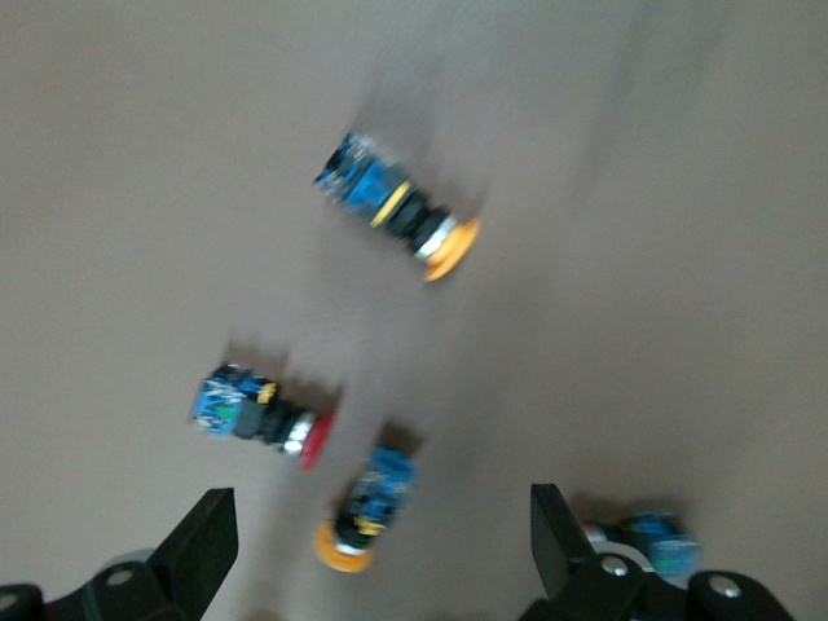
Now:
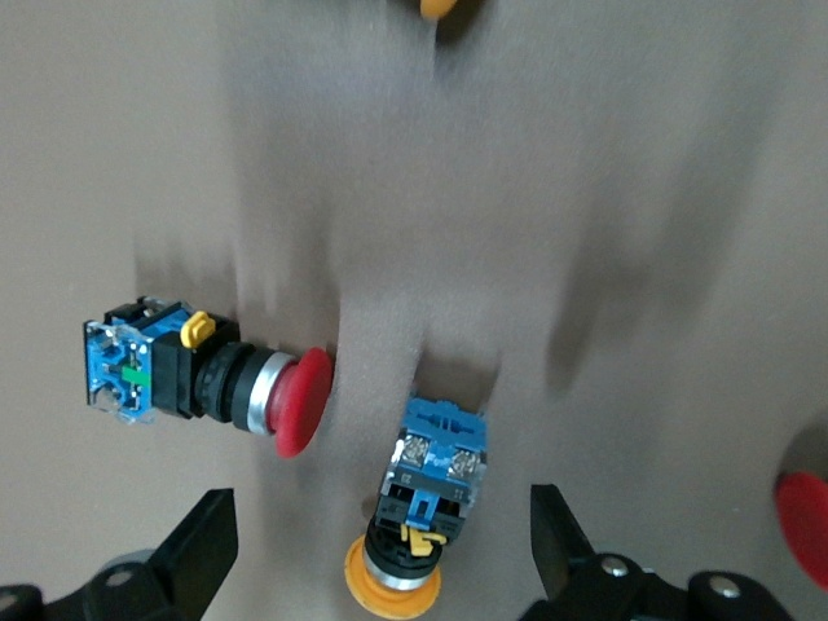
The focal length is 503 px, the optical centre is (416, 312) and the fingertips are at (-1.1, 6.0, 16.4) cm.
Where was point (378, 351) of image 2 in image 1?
[361, 418]
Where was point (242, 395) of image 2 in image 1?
[288, 434]
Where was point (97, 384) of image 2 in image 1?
[197, 413]
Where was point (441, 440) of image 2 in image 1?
[390, 472]
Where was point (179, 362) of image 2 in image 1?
[255, 411]
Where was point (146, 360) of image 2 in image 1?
[237, 406]
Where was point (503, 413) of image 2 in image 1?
[427, 463]
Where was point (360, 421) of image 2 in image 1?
[344, 455]
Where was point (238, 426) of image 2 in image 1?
[281, 450]
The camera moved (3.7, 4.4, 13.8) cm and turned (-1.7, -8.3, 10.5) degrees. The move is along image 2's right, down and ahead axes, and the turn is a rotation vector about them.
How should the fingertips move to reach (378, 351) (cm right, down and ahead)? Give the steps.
In image 1: (361, 418)
Lens distortion: small
Corrected for the turn = (361, 418) rotated by (1.7, 8.3, -10.5) degrees = (452, 404)
Shift in x = 452 - 378 = 74 px
Pixels from centre = 452 - 416 = 36 px
Depth = (focal length * move right - pixels from centre * move ahead) / shift = (503 * 3.7 - 36 * 13.8) / 74 = (1861.1 - 496.8) / 74 = 1364.3 / 74 = 18.4 cm
Right of the camera = (x - centre x) * depth / focal length = (378 - 416) * 18.4 / 503 = -1.4 cm
Down from the camera = (y - centre y) * depth / focal length = (351 - 312) * 18.4 / 503 = 1.4 cm
From the fingertips = (right, down, depth) - fingertips = (-1.4, 1.4, 18.4) - (-1.1, 6.0, 16.4) = (-0.3, -4.6, 2.0) cm
Between the fingers? no
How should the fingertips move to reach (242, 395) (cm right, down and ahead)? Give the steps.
In image 1: (288, 434)
Lens distortion: small
Corrected for the turn = (288, 434) rotated by (1.7, 8.3, -10.5) degrees = (386, 430)
Shift in x = 386 - 242 = 144 px
Pixels from centre = 386 - 416 = -30 px
Depth = (focal length * move right - pixels from centre * move ahead) / shift = (503 * 3.7 - (-30) * 13.8) / 144 = (1861.1 - (-414)) / 144 = 2275.1 / 144 = 15.8 cm
Right of the camera = (x - centre x) * depth / focal length = (242 - 416) * 15.8 / 503 = -5.5 cm
Down from the camera = (y - centre y) * depth / focal length = (395 - 312) * 15.8 / 503 = 2.6 cm
From the fingertips = (right, down, depth) - fingertips = (-5.5, 2.6, 15.8) - (-1.1, 6.0, 16.4) = (-4.4, -3.4, -0.6) cm
Between the fingers? no
